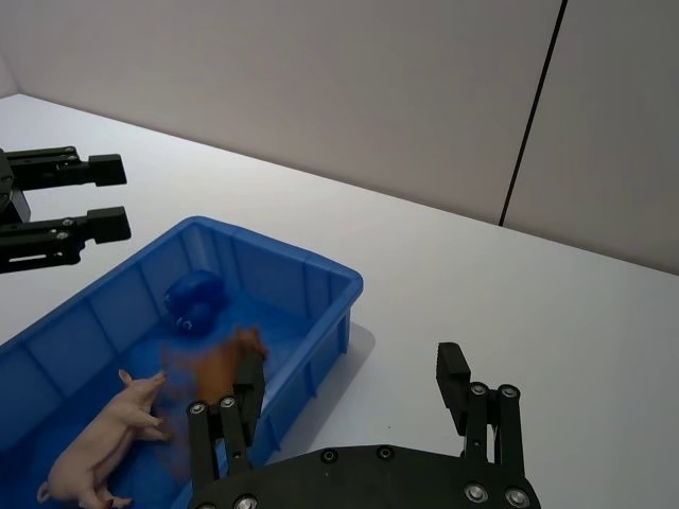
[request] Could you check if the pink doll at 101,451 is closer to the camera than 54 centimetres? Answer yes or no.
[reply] yes
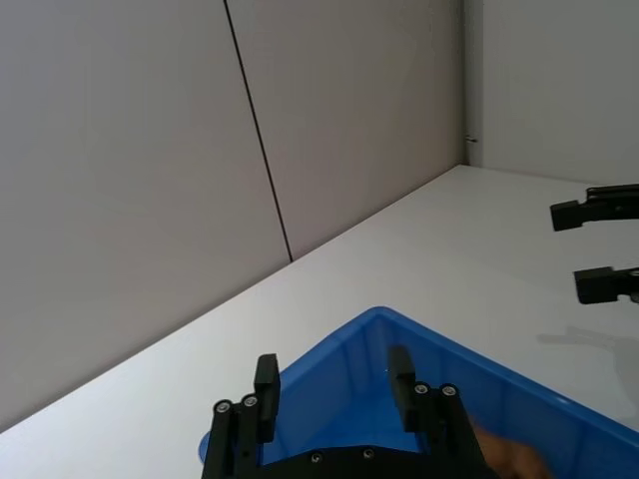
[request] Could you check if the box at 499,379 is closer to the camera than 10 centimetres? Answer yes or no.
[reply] no
